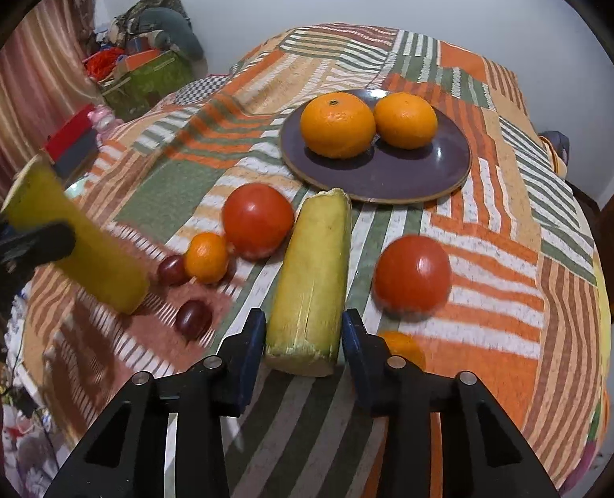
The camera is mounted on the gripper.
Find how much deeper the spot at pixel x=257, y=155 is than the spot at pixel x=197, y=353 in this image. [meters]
0.101 meters

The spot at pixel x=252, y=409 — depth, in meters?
0.104 meters

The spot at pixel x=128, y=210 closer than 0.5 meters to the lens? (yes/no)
Yes

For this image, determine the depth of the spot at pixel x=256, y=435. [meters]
0.093 meters

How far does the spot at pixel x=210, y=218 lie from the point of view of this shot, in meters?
0.190 meters

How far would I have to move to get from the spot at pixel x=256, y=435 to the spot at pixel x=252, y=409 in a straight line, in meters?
0.015 meters

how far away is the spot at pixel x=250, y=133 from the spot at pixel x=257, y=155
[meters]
0.051 meters

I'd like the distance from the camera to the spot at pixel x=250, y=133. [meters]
0.254 meters

